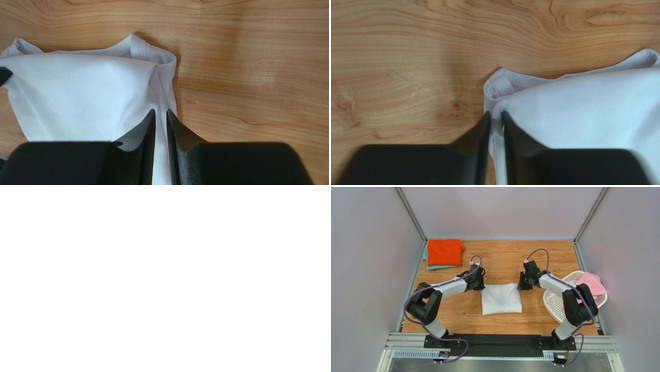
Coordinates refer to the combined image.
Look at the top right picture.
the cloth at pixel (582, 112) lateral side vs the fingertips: Right
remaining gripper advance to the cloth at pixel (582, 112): 0.016 metres
